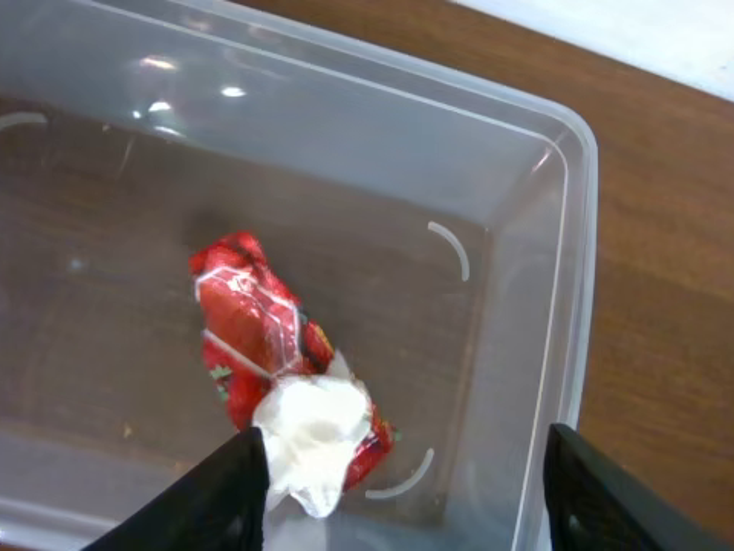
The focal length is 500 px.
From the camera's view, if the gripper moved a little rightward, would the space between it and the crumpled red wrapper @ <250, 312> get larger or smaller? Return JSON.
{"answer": "larger"}
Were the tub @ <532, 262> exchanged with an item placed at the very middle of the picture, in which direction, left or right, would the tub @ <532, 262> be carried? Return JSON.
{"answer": "left"}
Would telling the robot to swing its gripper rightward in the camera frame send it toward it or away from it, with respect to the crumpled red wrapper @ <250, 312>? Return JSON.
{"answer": "away from it"}
